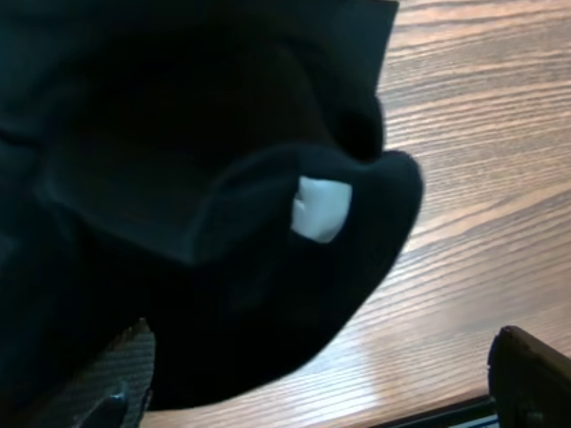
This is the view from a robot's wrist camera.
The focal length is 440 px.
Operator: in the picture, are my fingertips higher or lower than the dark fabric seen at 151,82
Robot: lower
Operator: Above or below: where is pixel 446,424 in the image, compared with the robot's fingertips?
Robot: below
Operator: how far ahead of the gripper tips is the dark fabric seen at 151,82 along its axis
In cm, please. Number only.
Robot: 13.9
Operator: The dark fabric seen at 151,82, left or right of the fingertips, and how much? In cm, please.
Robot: left 8.3
